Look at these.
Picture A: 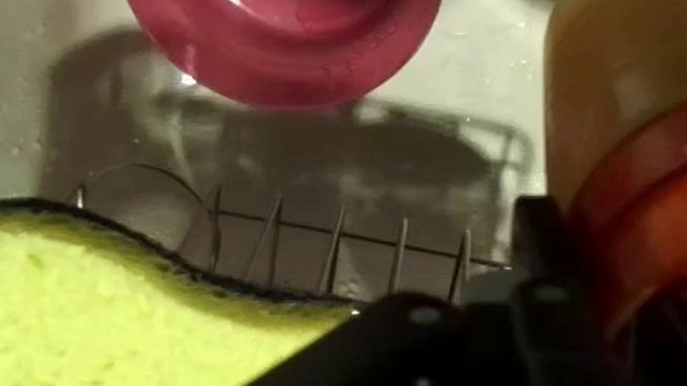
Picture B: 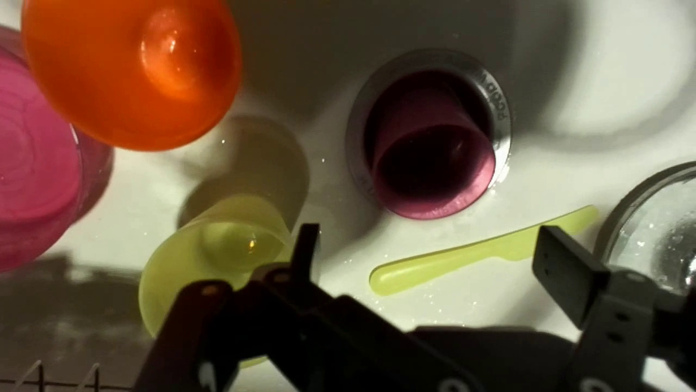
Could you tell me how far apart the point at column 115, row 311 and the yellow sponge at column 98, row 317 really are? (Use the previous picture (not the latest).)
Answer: 6 mm
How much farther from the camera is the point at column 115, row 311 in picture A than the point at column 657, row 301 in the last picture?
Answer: 149 mm
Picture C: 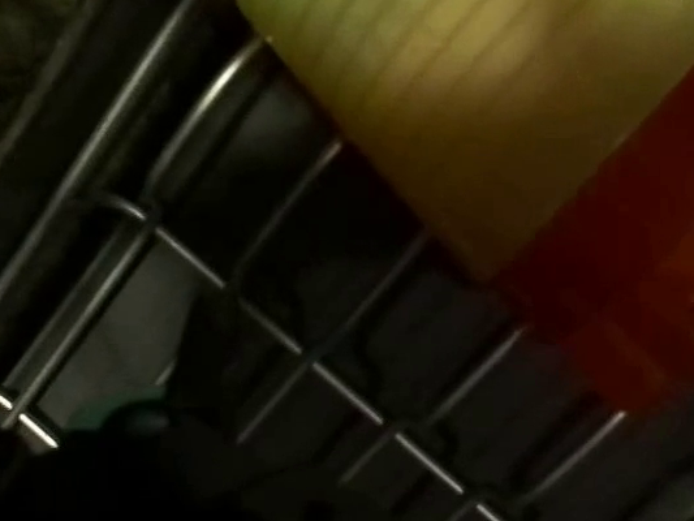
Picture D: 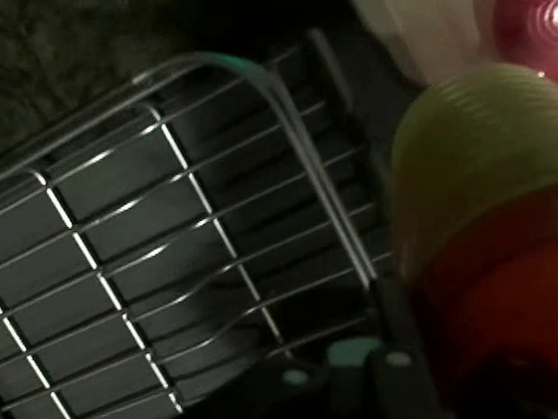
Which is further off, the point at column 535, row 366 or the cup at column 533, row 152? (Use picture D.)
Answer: The cup at column 533, row 152
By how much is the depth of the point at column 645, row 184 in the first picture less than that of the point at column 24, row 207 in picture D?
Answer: 338 mm
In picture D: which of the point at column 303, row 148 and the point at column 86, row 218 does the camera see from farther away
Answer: The point at column 86, row 218
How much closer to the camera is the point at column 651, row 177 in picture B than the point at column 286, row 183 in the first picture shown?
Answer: 119 mm
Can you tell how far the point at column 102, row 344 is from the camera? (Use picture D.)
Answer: 491 mm
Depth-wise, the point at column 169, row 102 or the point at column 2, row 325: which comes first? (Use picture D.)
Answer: The point at column 169, row 102
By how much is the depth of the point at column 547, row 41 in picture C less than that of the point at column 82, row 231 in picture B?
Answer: 69 mm
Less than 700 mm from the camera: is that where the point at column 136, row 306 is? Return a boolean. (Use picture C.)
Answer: True
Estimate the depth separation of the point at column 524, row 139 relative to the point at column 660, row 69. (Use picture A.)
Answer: 236 mm
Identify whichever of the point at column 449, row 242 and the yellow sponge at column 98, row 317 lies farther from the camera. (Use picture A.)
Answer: The point at column 449, row 242
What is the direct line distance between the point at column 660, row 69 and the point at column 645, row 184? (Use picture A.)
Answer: 28 mm
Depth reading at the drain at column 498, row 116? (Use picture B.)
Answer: 266 mm
